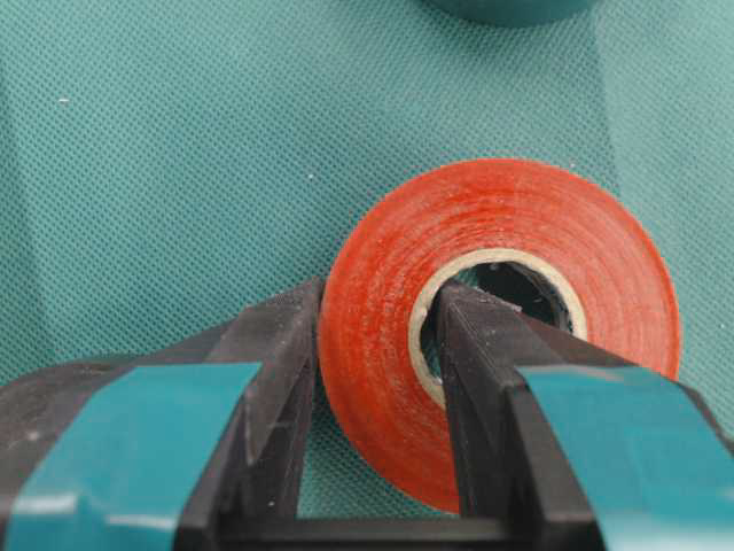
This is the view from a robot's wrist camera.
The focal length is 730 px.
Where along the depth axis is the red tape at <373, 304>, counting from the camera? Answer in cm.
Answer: I'd estimate 15.0 centimetres.
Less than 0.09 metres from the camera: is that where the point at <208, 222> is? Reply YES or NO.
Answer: NO
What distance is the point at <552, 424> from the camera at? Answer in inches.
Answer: It's about 3.0 inches away.
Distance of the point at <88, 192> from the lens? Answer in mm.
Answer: 165 millimetres, roughly.
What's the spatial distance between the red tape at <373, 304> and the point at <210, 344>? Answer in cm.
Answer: Roughly 5.3 centimetres in a straight line.
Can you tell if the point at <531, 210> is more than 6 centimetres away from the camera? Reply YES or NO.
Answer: YES
